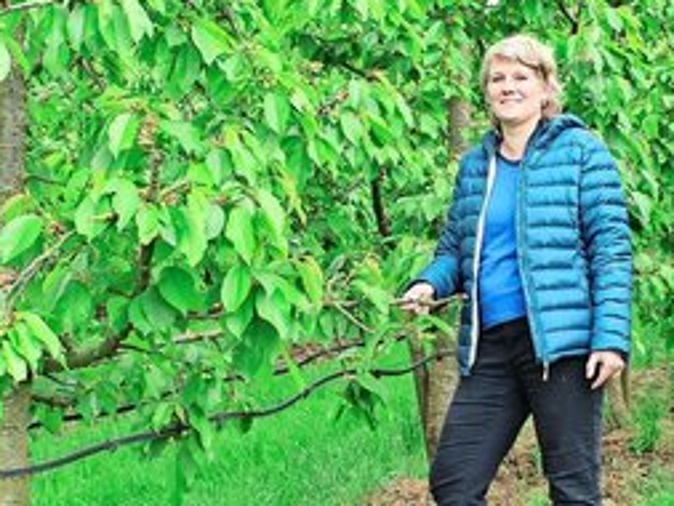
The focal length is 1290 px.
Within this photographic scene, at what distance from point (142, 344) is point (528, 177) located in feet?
3.66

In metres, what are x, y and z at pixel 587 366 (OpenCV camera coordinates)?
(0.67, 0.30, 3.42)

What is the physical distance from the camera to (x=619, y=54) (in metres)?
4.42

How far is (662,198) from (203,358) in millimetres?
2920

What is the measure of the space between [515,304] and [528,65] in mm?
660

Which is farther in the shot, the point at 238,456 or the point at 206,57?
the point at 238,456

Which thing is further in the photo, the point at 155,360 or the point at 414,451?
the point at 414,451

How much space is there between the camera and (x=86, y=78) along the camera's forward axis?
11.0 feet

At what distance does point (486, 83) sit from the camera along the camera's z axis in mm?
3620

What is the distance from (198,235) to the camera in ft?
7.83

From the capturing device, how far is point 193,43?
110 inches

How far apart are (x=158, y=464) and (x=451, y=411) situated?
3.49 metres

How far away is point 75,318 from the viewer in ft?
8.93

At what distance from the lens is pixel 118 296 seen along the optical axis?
2.78 metres

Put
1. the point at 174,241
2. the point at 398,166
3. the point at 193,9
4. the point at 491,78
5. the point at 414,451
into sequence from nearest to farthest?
the point at 174,241
the point at 193,9
the point at 491,78
the point at 398,166
the point at 414,451

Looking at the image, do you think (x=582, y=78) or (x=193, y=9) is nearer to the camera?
(x=193, y=9)

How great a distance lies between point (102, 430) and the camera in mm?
8132

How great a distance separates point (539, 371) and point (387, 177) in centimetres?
144

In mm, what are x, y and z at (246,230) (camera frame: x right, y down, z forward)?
(-166, -42, 2430)

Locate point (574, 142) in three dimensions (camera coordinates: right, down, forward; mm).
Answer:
(650, -304, 3513)

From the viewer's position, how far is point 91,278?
2.75 meters

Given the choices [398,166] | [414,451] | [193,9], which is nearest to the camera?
[193,9]

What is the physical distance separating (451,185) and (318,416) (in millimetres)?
3809
